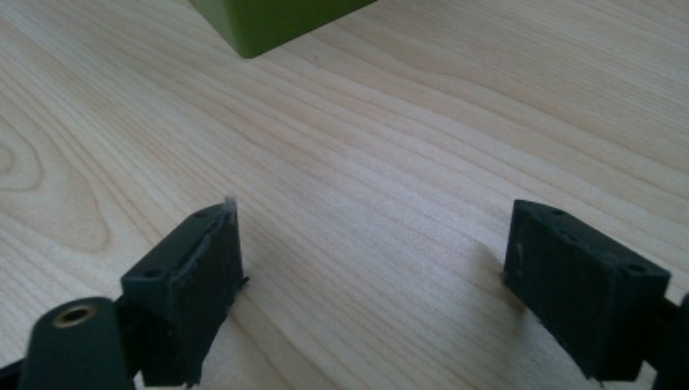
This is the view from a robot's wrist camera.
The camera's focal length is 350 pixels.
Question: Which has the lower depth value, point (190, 164) or point (584, 249)?
Answer: point (584, 249)

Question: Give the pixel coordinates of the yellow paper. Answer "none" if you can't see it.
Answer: none

Question: Find the box. Give the pixel, then the depth in millimetres. Answer "none" if you can't see it.
Answer: (268, 21), 191 mm

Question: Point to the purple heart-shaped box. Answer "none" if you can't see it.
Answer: none

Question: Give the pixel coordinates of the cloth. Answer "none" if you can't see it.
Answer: none

